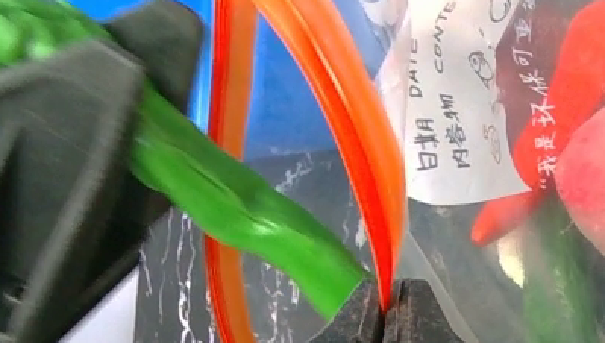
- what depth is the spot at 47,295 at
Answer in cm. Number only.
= 16.8
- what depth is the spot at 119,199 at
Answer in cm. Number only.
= 18.7
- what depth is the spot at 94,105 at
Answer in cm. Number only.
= 15.2
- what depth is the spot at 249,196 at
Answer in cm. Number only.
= 16.7
